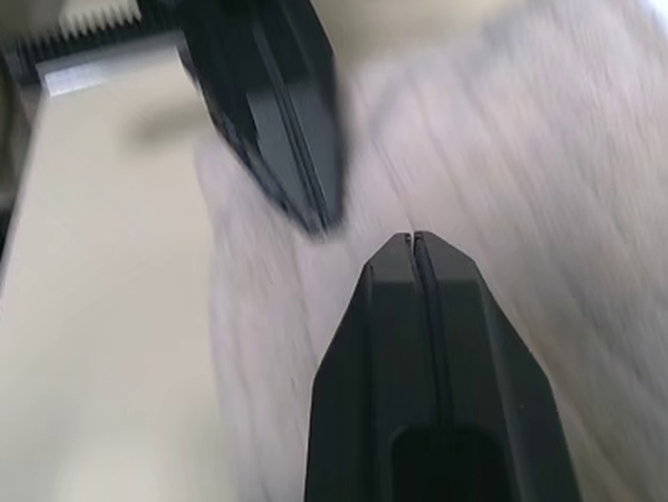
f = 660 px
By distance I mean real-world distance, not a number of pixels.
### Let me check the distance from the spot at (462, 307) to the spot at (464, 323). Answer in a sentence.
They're about 0.4 cm apart.

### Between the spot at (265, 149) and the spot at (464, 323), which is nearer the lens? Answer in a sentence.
The spot at (464, 323) is closest.

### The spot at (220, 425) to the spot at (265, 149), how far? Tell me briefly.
Straight line: 7.1 cm.

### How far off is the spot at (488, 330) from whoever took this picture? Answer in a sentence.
That's 9.1 cm.

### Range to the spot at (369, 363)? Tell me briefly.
About 8.9 cm.

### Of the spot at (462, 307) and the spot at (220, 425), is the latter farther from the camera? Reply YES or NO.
YES

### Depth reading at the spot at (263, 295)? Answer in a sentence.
It's 18.2 cm away.

